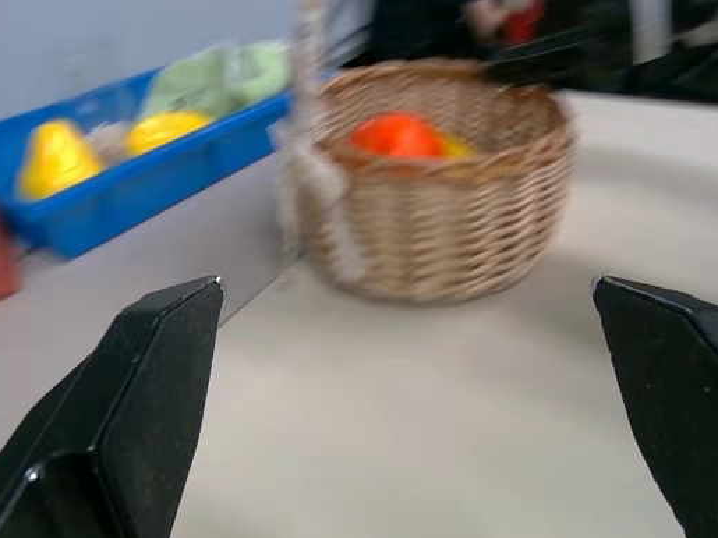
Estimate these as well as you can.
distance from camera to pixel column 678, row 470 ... 76 mm
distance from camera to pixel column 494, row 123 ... 440 mm
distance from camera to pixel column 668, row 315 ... 79 mm
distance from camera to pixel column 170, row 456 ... 75 mm
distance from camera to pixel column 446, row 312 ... 345 mm
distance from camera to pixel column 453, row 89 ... 458 mm
